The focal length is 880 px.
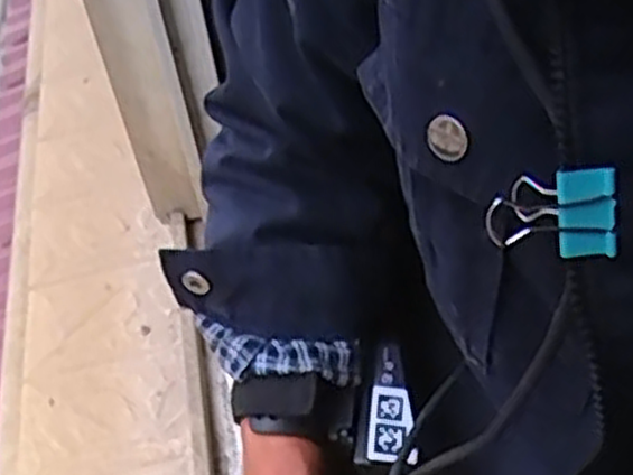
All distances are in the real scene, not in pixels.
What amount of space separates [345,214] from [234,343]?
85mm

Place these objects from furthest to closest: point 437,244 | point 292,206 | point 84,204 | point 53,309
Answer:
1. point 84,204
2. point 53,309
3. point 292,206
4. point 437,244

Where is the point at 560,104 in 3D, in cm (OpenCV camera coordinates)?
(6.8, -3.7, 24.5)

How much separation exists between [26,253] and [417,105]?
0.596m

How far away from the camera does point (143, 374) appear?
671 mm

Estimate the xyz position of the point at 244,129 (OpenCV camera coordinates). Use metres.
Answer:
(-0.036, -0.054, 0.440)

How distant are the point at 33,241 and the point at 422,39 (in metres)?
0.597

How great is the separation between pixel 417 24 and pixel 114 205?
580mm

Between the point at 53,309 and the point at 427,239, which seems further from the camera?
the point at 53,309

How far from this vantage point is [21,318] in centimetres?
76.3

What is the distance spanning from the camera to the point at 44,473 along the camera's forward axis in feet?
2.060

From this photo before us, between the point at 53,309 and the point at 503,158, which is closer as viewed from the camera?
the point at 503,158

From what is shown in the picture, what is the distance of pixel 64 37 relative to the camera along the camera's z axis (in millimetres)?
987

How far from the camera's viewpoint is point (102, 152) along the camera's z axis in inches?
33.82

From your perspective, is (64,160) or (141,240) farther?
(64,160)

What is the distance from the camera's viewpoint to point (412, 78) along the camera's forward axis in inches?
11.15

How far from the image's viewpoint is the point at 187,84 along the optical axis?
62.3 cm

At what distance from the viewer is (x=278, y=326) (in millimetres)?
419

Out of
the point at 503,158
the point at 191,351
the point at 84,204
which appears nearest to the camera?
the point at 503,158

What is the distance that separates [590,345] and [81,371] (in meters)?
0.507

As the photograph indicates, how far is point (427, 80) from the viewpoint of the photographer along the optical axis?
11.01 inches

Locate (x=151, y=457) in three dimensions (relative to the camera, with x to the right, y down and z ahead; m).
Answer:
(-0.118, 0.158, 0.628)

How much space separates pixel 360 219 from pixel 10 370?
0.418 meters
